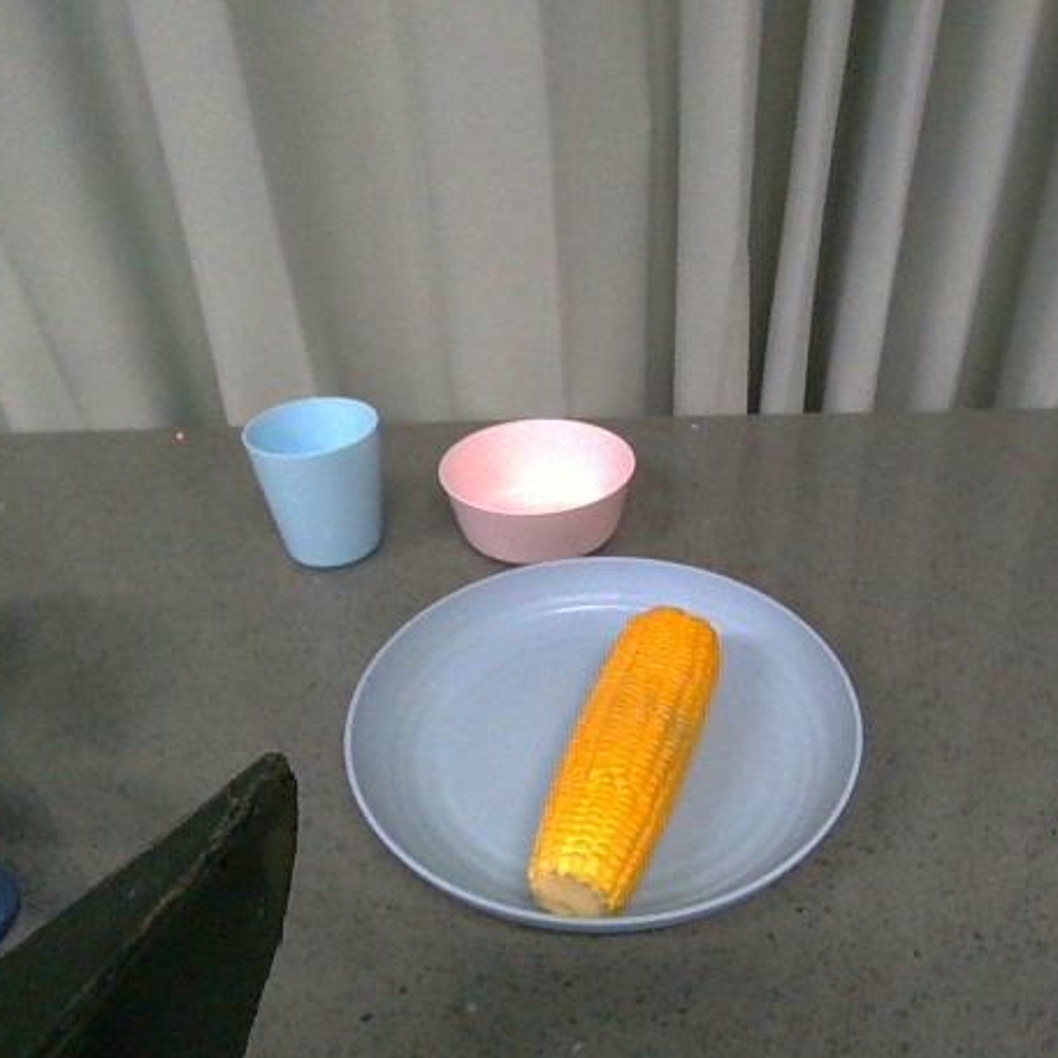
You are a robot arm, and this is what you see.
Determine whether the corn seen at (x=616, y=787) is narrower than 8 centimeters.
yes
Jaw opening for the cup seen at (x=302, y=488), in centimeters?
6.6 centimeters
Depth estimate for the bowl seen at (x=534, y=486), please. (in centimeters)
60.0 centimeters
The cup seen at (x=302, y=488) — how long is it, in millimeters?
102 millimeters
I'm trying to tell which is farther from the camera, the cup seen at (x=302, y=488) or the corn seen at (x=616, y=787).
the cup
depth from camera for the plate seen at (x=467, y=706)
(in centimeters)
43.6 centimeters
